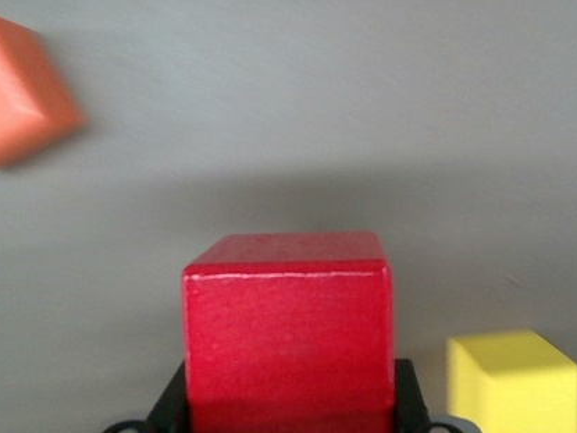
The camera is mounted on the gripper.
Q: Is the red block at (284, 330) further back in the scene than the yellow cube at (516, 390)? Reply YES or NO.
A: NO
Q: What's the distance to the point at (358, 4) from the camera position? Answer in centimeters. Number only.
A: 25.6
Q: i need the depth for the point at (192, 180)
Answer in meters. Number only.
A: 0.267
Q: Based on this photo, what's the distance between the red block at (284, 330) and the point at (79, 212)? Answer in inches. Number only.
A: 6.7
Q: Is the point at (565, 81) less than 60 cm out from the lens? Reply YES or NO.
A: YES
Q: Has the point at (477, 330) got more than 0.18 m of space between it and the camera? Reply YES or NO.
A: YES
